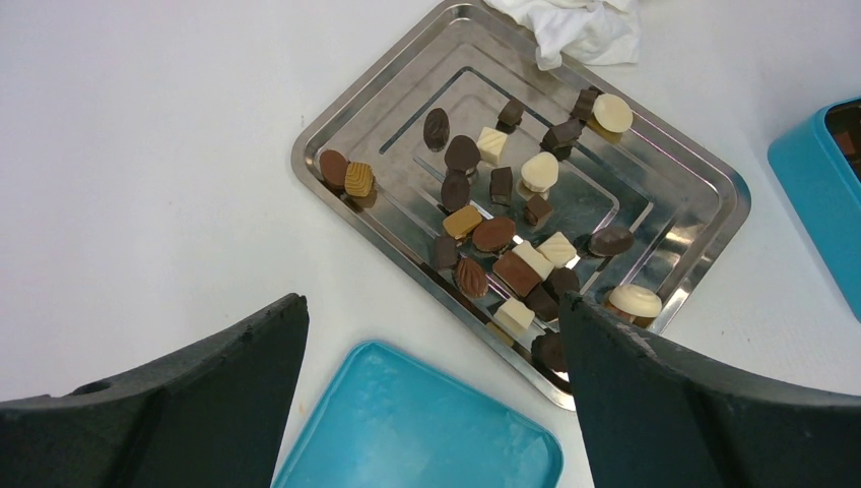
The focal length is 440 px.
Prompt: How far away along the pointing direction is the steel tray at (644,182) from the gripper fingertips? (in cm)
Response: 21.0 centimetres

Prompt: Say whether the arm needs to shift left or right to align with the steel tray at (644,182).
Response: Right

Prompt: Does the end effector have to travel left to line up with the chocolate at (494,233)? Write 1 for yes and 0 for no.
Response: 0

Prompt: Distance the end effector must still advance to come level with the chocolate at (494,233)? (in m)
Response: 0.159 metres

